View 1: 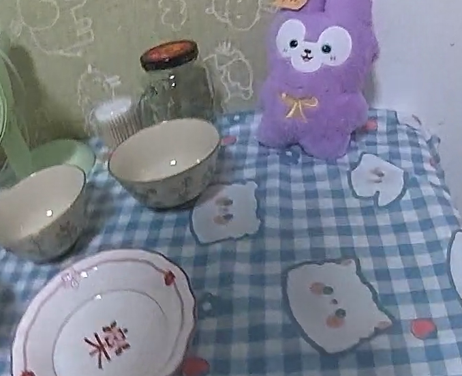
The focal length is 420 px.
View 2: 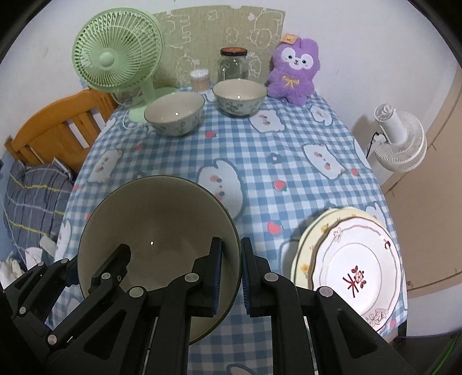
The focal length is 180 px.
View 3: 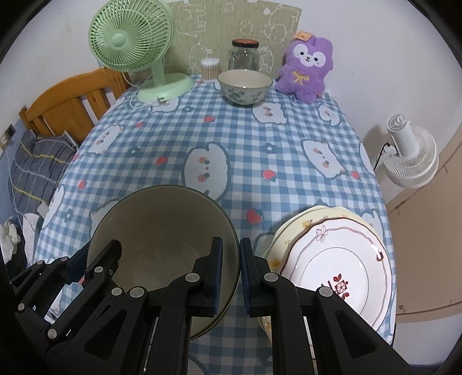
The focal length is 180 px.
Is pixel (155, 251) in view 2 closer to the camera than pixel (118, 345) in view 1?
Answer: Yes
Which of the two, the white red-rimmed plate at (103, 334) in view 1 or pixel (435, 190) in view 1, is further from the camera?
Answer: Pixel (435, 190) in view 1
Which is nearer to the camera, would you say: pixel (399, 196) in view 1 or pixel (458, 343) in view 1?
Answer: Pixel (458, 343) in view 1
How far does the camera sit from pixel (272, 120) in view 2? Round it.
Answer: 39 centimetres
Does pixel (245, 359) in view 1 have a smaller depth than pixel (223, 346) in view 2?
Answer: No
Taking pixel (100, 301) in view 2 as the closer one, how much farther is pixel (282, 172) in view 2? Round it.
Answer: 25 centimetres
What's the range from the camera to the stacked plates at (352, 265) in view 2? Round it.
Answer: 20 centimetres
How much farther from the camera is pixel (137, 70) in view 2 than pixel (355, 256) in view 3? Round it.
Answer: 6 centimetres
